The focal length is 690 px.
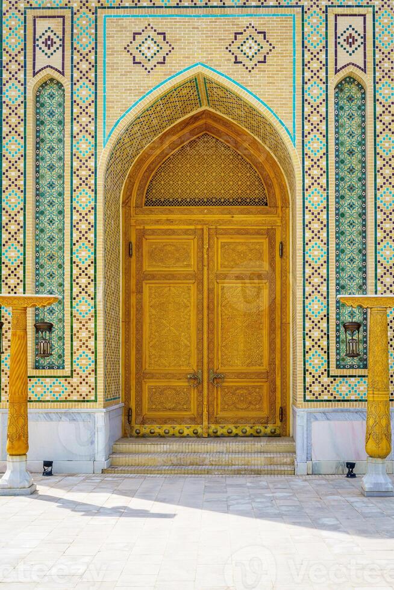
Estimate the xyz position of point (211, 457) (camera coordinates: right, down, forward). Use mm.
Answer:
(122, 1402, 5988)

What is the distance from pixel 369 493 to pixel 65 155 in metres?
3.71

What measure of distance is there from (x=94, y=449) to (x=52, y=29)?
3.66 m

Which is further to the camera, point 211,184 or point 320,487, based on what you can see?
point 211,184

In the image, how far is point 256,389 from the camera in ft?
21.8

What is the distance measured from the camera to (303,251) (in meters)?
5.95

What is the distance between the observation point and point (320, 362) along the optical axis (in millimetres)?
5895

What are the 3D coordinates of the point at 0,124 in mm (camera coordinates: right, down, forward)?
(-1716, -1490, 6047)

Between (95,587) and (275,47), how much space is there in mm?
4644

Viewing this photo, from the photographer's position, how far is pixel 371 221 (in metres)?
5.93

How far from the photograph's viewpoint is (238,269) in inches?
265

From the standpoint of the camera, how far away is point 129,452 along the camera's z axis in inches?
242

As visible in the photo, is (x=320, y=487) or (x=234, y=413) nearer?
(x=320, y=487)

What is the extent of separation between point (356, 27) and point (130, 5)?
6.48 feet

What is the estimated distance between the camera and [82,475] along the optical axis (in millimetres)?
5820

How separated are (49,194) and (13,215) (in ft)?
1.18

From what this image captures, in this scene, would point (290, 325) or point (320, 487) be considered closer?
point (320, 487)

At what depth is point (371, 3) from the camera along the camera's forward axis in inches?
237

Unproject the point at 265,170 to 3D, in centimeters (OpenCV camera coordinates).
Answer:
(67, -121, 675)

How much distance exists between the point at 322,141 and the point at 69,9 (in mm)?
2489

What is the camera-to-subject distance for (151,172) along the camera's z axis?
6805 millimetres
